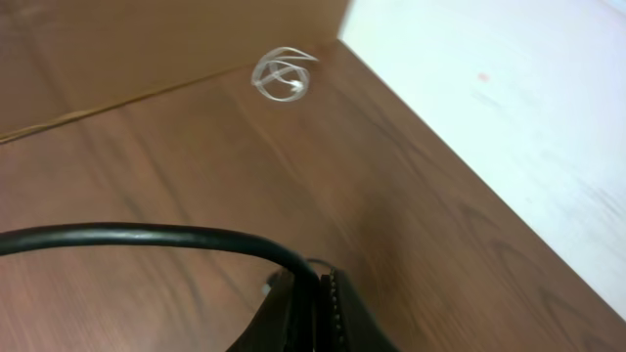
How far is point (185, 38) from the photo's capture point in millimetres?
549

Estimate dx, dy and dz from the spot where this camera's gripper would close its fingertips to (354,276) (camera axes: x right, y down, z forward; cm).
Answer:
(6.3, 12.5, 41.0)

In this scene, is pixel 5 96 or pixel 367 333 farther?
pixel 5 96

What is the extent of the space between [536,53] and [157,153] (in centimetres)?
65.0

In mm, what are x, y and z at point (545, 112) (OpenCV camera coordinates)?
(397, -110, 544)

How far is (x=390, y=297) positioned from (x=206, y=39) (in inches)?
21.61

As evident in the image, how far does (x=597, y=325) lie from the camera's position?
0.564m

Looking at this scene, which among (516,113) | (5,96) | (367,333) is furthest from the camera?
(516,113)

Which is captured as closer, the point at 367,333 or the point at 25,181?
the point at 367,333

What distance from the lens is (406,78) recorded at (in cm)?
72.2

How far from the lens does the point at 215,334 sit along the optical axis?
16.46 inches

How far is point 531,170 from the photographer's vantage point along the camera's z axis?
59.9 centimetres

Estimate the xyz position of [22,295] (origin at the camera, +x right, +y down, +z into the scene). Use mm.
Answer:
(-363, 148, 391)

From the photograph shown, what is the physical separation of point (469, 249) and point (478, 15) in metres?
0.422

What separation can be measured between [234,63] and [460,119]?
48.8cm

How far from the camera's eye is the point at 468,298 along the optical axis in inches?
20.90

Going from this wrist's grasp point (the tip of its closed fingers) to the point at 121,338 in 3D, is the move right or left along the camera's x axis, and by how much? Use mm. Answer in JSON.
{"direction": "left", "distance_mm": 240}

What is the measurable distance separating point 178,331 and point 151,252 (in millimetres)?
117

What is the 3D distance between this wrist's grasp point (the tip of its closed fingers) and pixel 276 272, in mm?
403

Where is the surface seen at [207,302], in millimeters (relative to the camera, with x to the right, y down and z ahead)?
(-148, 174, 436)

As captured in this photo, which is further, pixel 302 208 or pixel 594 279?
pixel 594 279

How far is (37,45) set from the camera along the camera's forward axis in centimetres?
41.9

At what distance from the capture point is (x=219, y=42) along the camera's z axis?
60.1 centimetres

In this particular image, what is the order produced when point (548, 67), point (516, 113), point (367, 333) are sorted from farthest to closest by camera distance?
point (516, 113)
point (548, 67)
point (367, 333)

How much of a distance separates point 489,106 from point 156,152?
0.615 meters

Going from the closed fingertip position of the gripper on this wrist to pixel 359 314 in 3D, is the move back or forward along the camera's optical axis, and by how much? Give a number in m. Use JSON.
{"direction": "back", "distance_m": 0.028}

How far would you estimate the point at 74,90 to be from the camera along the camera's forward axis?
1.623 ft
